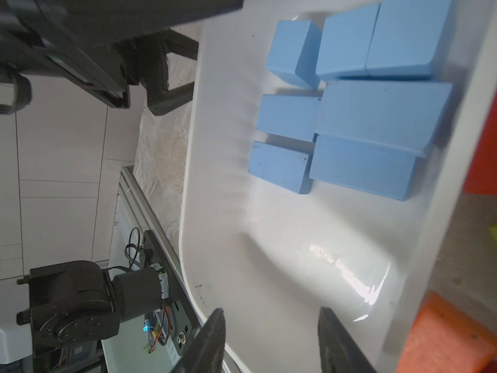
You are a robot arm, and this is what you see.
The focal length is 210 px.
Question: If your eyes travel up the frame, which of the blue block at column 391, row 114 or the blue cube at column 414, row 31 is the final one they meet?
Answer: The blue cube

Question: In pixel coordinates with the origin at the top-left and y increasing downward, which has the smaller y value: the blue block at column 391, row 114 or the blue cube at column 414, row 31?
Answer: The blue cube

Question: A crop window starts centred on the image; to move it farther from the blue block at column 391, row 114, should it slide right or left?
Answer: Left

